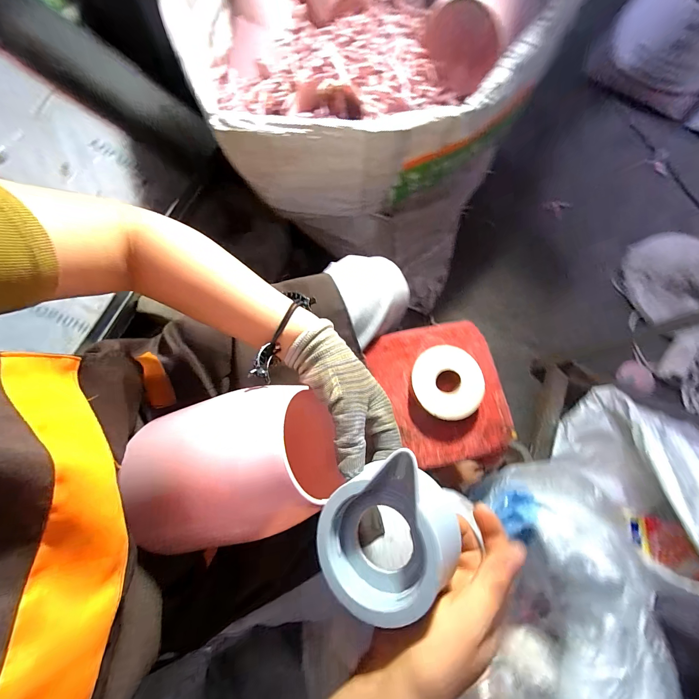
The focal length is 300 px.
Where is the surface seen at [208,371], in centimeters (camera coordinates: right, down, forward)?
(-19.1, 2.9, 41.2)

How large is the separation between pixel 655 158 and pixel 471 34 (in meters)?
1.024

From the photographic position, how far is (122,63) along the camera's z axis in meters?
0.616

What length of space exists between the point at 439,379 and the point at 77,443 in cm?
38.4

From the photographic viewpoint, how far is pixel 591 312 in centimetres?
101.3

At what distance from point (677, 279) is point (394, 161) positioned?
3.381 feet

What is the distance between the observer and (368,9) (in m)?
0.541

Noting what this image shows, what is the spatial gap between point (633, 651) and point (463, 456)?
1.056 feet

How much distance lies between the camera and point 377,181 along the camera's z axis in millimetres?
567

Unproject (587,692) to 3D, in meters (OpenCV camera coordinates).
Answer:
(0.315, 0.455, 0.403)

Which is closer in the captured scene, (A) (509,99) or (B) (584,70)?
(A) (509,99)

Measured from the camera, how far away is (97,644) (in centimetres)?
17.4

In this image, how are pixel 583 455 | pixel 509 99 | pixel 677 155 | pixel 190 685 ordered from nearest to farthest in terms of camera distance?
1. pixel 190 685
2. pixel 509 99
3. pixel 583 455
4. pixel 677 155

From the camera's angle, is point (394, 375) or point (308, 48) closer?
point (394, 375)

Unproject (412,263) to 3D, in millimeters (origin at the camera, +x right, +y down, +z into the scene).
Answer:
(176, -240, 846)

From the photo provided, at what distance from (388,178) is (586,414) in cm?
71.3

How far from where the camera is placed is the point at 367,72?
21.05 inches

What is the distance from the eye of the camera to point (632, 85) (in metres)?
1.125

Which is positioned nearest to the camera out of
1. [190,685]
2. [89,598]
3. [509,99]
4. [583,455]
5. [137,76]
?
[89,598]

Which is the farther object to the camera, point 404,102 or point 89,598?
point 404,102

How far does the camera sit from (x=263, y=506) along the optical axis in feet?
0.776

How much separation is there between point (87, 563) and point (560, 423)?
92.7 centimetres

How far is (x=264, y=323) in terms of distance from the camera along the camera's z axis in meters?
0.281
